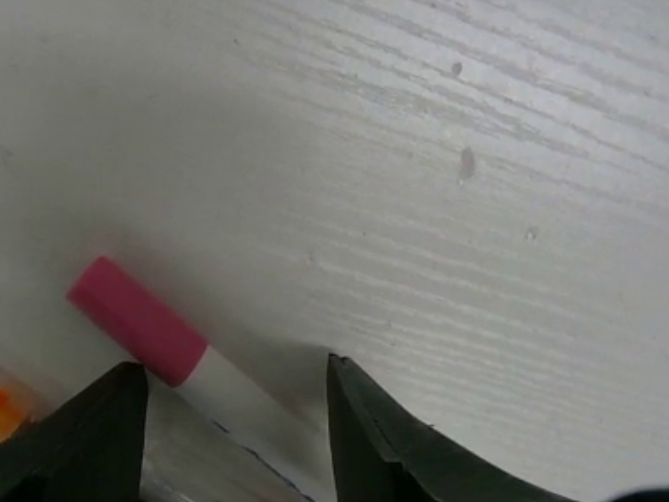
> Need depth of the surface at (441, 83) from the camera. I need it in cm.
14.3
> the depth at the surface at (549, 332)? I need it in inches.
6.2
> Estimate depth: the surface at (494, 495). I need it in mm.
76
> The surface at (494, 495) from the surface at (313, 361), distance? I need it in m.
0.079
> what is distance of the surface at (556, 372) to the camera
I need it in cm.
15.9
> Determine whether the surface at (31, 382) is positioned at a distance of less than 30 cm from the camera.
Yes.
